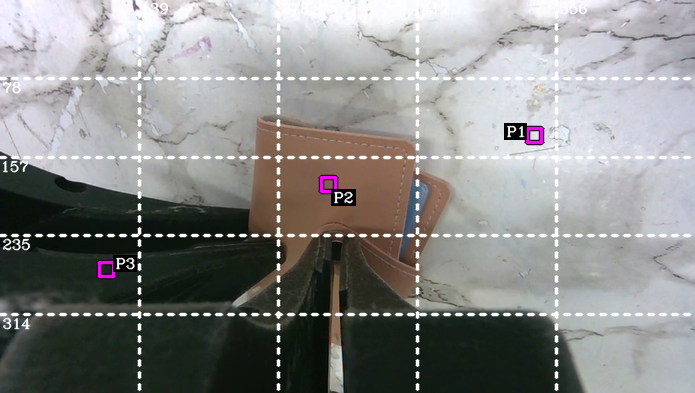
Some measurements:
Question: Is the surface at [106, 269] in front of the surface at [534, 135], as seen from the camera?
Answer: yep

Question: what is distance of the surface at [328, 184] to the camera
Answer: About 14.7 centimeters.

